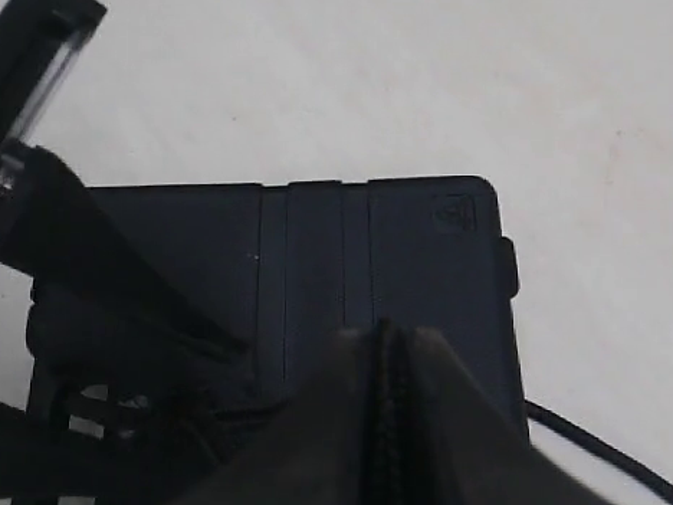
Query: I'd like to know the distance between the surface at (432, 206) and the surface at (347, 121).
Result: My estimate is 0.118 m.
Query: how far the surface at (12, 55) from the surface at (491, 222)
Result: Just about 0.210 m.
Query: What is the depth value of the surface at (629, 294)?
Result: About 0.368 m from the camera.
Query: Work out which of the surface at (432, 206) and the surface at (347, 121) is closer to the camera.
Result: The surface at (432, 206) is closest.
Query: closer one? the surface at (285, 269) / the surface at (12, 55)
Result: Going with the surface at (12, 55).
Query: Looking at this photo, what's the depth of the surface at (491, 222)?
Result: Looks like 0.320 m.
